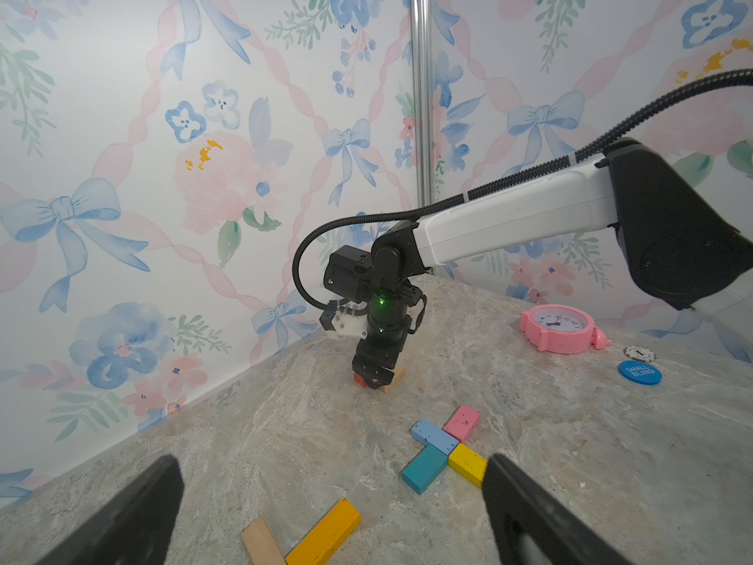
**In the left-right direction, how far is the red block at (464, 420) from the fingers?
A. 19.1 cm to the right
B. 19.1 cm to the left**
A

**How far ahead along the tool axis is the red block at (464, 420) from the TCP?
A. 47.4 cm
B. 27.0 cm**
B

